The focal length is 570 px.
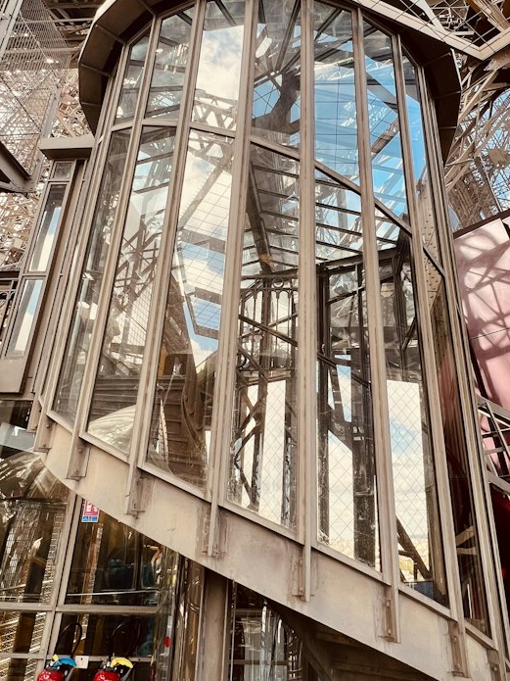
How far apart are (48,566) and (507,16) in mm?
12349

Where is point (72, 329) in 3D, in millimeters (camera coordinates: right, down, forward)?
(-1659, -138, 5411)

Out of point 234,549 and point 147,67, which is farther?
point 147,67

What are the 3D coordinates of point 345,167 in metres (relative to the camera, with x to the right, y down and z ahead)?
(0.86, -1.66, 5.20)

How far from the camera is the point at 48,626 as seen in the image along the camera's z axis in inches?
261

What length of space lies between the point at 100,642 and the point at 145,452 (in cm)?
351

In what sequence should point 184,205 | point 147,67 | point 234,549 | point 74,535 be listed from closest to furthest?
point 234,549
point 184,205
point 147,67
point 74,535

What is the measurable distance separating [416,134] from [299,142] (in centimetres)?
171

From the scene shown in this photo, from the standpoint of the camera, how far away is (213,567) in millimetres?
3740

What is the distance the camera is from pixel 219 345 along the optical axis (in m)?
4.36

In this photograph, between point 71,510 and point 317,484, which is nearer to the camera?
point 317,484

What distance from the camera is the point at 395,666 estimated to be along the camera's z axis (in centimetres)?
453

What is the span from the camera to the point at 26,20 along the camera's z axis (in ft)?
38.7

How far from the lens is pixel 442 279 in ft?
19.3

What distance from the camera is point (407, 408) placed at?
15.9ft

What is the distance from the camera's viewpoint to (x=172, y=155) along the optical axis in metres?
5.12

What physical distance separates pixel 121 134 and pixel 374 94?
105 inches

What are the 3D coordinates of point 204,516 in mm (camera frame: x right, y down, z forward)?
(-315, 1111, 3901)

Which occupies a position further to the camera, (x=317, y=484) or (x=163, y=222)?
(x=163, y=222)

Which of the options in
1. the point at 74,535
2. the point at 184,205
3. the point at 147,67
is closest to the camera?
the point at 184,205

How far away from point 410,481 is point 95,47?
5.70 metres

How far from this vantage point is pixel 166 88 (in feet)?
18.2

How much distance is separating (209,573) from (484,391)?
10804mm
